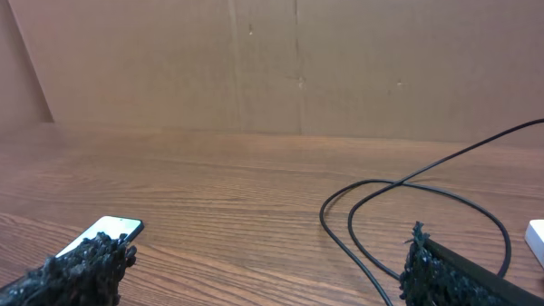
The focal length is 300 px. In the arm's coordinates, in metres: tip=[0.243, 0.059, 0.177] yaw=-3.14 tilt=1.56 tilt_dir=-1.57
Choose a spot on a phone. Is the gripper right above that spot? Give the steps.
Phone: at (113, 226)
Going straight down, the gripper lands: below the picture
Error right in the picture ≈ -0.235 m
Error up in the picture ≈ 0.249 m
Picture right, in the arm's axes = (cos(yaw), sin(yaw)) = (cos(-3.14), sin(-3.14)) = (-1.000, -0.002)
Picture up, in the arm's axes = (-sin(yaw), cos(yaw)) = (0.002, -1.000)
Move = error right × picture right + error up × picture up = -0.235 × (-1.000, -0.002) + 0.249 × (0.002, -1.000) = (0.235, -0.249) m
Goal = tip + move = (0.243, 0.059) + (0.235, -0.249) = (0.478, -0.190) m
Length of the move = √(0.235² + (-0.249)²) = 0.342 m
Lined up (within 0.02 m)? 0.342 ≥ 0.02, so no
